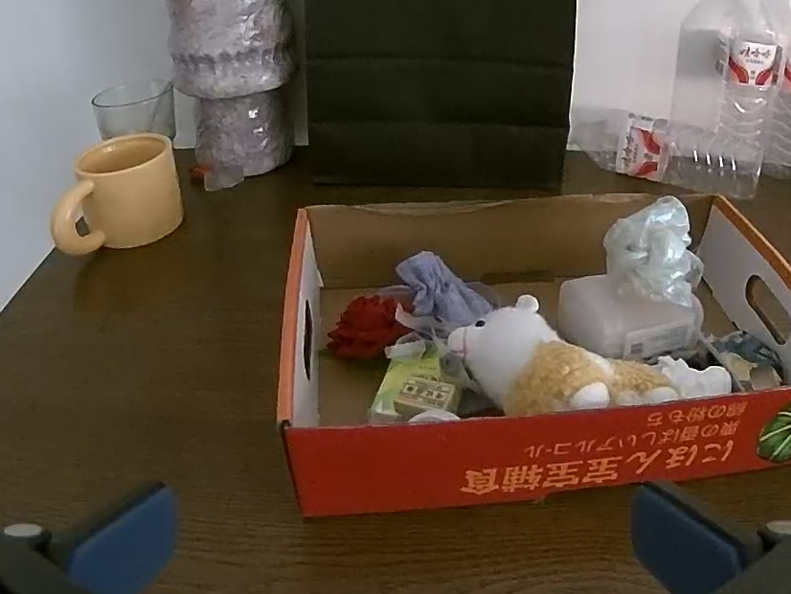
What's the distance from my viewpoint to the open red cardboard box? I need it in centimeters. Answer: about 36.3 cm
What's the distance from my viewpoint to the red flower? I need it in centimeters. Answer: about 46.3 cm
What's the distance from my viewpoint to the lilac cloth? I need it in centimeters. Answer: about 50.3 cm
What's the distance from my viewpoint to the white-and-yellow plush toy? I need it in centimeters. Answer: about 36.5 cm
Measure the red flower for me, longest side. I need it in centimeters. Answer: about 5.7 cm
